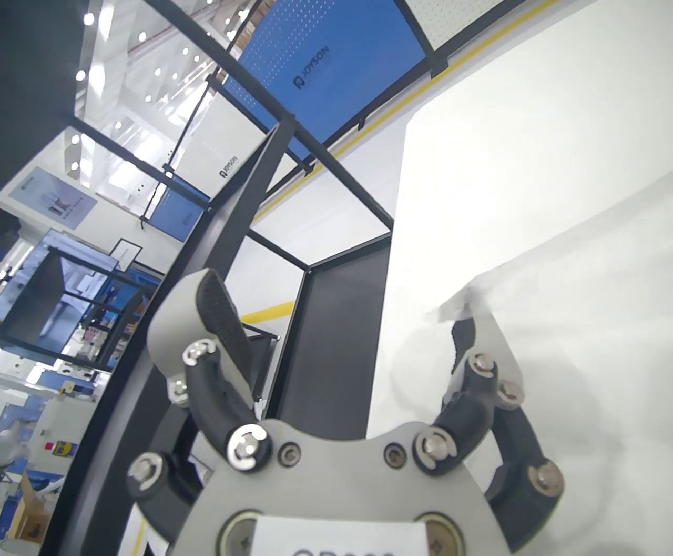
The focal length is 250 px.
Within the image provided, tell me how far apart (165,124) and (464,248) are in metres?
5.101

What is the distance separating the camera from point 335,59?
1797 mm

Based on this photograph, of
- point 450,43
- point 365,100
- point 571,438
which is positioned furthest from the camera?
point 365,100

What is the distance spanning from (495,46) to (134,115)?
15.533 feet

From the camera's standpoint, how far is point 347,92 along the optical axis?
199.4 centimetres

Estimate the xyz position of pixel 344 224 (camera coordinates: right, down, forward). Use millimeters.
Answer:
(21, -350, 1625)

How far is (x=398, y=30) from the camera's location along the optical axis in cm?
159.1

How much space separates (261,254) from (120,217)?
239.3 cm

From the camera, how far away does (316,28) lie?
164.2 cm

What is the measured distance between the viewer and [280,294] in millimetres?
1759

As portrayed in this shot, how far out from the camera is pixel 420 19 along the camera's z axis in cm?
152.1

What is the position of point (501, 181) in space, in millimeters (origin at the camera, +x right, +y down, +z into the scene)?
(127, -77, 195)

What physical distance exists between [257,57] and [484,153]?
2401 millimetres

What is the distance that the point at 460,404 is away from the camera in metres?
0.068

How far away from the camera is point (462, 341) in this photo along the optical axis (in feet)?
0.347

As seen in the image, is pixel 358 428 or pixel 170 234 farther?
pixel 170 234

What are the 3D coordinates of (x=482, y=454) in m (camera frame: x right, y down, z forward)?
(0.073, 0.091, 0.124)

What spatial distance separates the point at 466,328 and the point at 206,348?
0.101 metres

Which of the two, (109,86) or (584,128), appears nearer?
(584,128)

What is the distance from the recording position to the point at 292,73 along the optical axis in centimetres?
191.8

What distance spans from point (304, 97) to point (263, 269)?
150.9 cm

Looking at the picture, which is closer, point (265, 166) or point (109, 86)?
point (265, 166)

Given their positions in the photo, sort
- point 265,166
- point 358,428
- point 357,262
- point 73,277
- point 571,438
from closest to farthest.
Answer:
1. point 571,438
2. point 265,166
3. point 358,428
4. point 357,262
5. point 73,277
